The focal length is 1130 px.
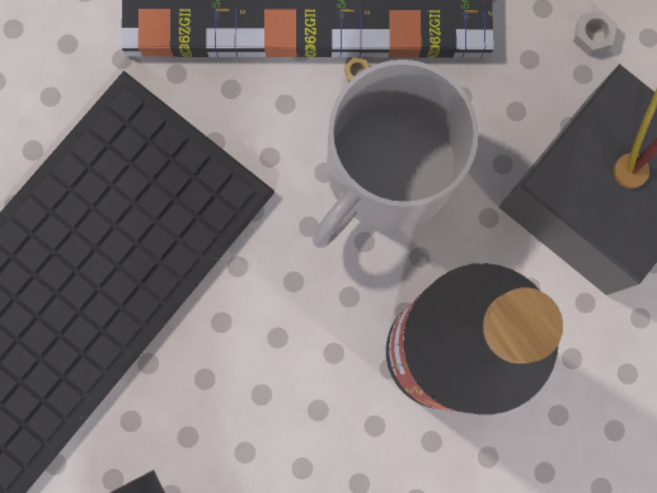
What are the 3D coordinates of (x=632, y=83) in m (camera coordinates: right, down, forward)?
(0.188, -0.101, 0.693)

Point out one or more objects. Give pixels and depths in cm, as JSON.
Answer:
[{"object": "keyboard", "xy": [48, 311], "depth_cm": 73.7}, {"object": "mug", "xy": [397, 148], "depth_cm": 76.7}, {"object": "bottle", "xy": [475, 341], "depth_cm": 49.7}, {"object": "nut", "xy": [602, 24], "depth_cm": 77.7}]

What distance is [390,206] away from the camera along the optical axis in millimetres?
670

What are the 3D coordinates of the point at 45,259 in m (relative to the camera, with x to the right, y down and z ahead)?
(-0.183, 0.008, 0.742)

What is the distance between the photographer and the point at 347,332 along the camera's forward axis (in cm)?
75.5

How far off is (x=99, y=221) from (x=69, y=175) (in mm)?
37

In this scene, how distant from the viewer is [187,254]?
29.24 inches

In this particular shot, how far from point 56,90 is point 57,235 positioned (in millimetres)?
103

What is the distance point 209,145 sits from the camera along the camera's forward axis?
2.478ft

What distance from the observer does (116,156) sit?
29.54 inches

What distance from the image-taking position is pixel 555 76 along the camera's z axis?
779 millimetres

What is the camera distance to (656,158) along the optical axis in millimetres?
687

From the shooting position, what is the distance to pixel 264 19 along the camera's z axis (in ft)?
2.492
